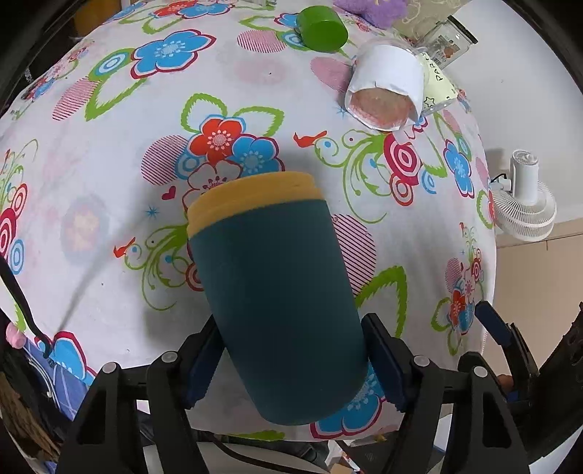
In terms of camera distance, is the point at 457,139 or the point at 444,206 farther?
the point at 457,139

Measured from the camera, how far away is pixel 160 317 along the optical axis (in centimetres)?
11.0

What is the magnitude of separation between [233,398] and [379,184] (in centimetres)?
19.1

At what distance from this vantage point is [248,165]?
13.6 cm

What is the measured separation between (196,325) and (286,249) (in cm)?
8.0

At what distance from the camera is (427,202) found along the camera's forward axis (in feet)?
0.61

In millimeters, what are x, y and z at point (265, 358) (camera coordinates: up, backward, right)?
(-38, -76, -11)

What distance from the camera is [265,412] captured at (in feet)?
0.27

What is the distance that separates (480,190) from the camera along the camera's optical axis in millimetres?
242

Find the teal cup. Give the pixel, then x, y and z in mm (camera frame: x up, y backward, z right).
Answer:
(276, 302), at (-16, -76, -6)

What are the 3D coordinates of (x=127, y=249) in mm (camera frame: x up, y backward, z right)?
(3, -107, -100)

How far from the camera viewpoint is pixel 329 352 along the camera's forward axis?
0.08 metres

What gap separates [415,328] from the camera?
0.17 m

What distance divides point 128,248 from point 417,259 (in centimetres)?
21.7

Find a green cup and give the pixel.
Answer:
(323, 27)

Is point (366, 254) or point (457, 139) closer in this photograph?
point (366, 254)

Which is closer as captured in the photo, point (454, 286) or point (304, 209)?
point (304, 209)

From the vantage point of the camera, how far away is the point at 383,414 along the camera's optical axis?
0.491ft

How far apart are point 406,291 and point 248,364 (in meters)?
0.14
